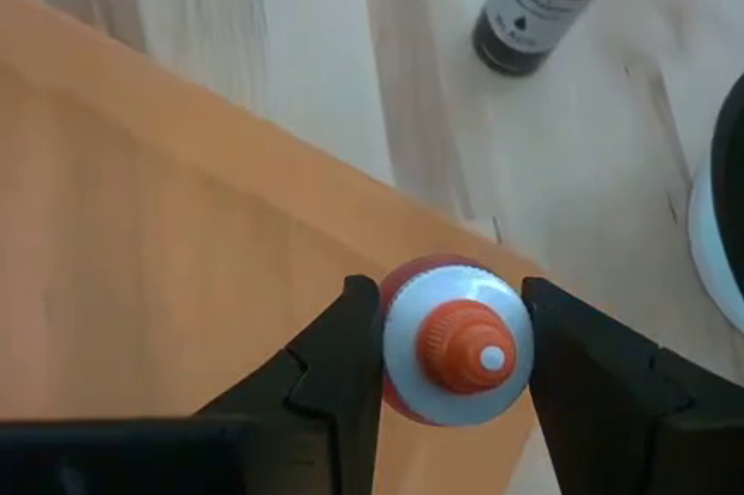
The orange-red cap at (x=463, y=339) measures 15 mm across.
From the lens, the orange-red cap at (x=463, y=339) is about 85 mm away.
